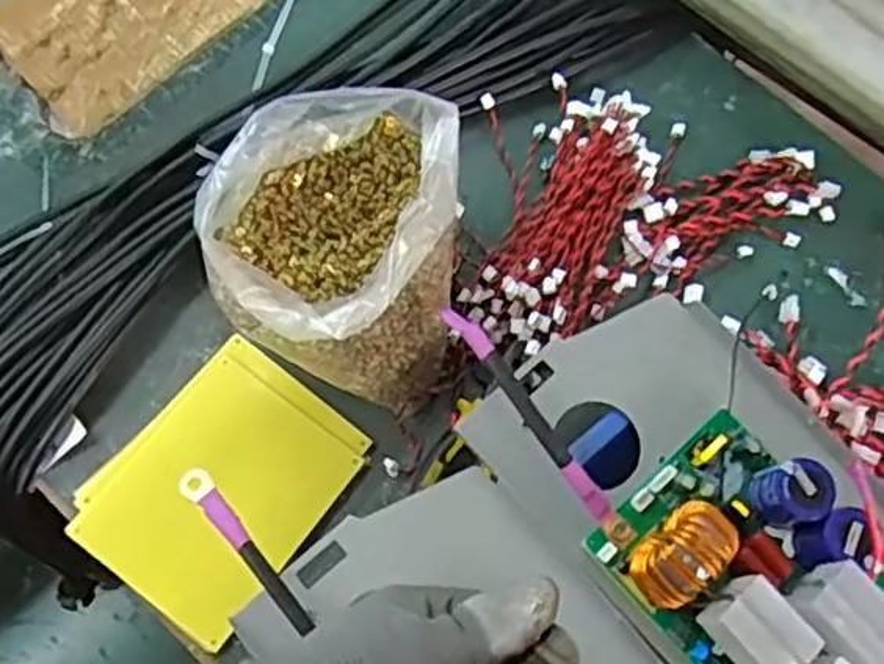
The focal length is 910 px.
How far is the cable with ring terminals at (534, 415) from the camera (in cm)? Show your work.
Opposite edges: (449, 308), (628, 542)
Physical span ≈ 17.2 cm
Apparent span = √((628 - 449)² + (542 - 308)²) = 295 px
Distance = focal length · physical span / apparent span = 910 · 17.2 / 295 = 53.1 cm
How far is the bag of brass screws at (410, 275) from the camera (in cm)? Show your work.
Opposite edges: (396, 89), (396, 414)
Physical span ≈ 20.9 cm
Apparent span = 414 - 89 = 325 px
Distance = focal length · physical span / apparent span = 910 · 20.9 / 325 = 58.5 cm
